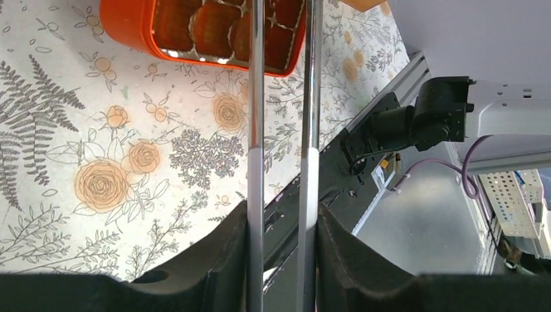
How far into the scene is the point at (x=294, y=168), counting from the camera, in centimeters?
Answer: About 43.9 cm from the camera.
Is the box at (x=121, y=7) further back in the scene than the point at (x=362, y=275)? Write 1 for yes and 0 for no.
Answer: 1
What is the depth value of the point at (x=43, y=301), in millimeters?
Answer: 33 mm, roughly.
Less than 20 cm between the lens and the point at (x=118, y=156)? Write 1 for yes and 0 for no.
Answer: 0
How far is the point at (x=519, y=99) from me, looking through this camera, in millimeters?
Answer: Estimated at 433 mm.
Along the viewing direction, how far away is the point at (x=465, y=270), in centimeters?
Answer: The camera is 77.5 cm from the point at (x=465, y=270).
